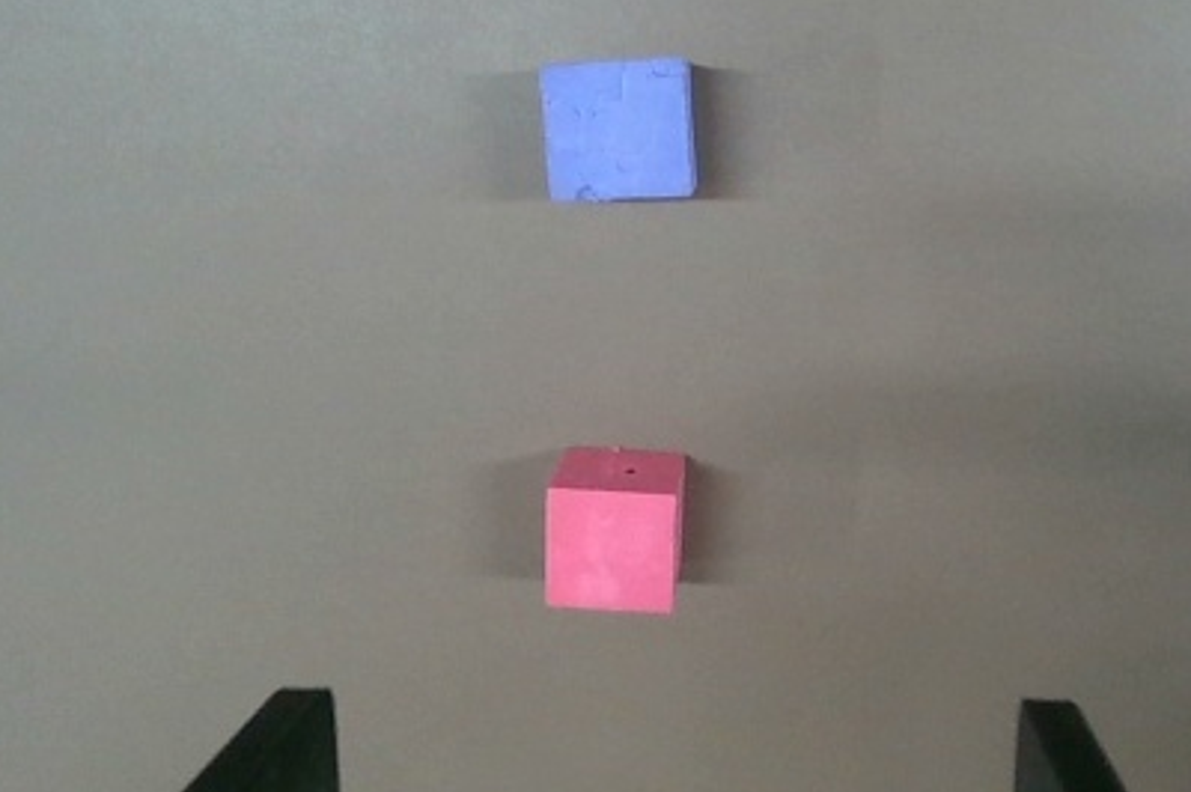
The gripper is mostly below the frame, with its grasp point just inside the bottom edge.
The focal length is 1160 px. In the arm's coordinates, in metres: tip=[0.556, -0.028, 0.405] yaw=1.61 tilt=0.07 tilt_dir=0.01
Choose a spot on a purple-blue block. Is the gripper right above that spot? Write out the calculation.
Purple-blue block: pixel (617, 120)
Where the gripper would land: (731, 320)
Offset right in the picture ~ -0.044 m
Offset up in the picture ~ 0.097 m
Picture right, in the arm's axes = (cos(yaw), sin(yaw)) = (cos(1.61), sin(1.61)) = (-0.039, 0.999)
Picture up, in the arm's axes = (-sin(yaw), cos(yaw)) = (-0.999, -0.039)
Move = offset right * picture right + offset up * picture up = -0.044 * (-0.039, 0.999) + 0.097 * (-0.999, -0.039) = (-0.095, -0.048) m
Goal = tip + move = (0.556, -0.028) + (-0.095, -0.048) = (0.461, -0.076) m
Length of the move = sqrt((-0.095)**2 + (-0.048)**2) = 0.106 m
Lined up (within 0.02 m)? 0.106 >= 0.02, so no
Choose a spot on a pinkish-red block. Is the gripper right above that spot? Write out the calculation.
Pinkish-red block: pixel (611, 516)
Where the gripper would land: (731, 320)
Offset right in the picture ~ -0.055 m
Offset up in the picture ~ -0.081 m
Picture right, in the arm's axes = (cos(yaw), sin(yaw)) = (cos(1.61), sin(1.61)) = (-0.039, 0.999)
Picture up, in the arm's axes = (-sin(yaw), cos(yaw)) = (-0.999, -0.039)
Move = offset right * picture right + offset up * picture up = -0.055 * (-0.039, 0.999) + (-0.081) * (-0.999, -0.039) = (0.083, -0.052) m
Goal = tip + move = (0.556, -0.028) + (0.083, -0.052) = (0.639, -0.080) m
Length of the move = sqrt(0.083**2 + (-0.052)**2) = 0.098 m
Lined up (within 0.02 m)? 0.098 >= 0.02, so no
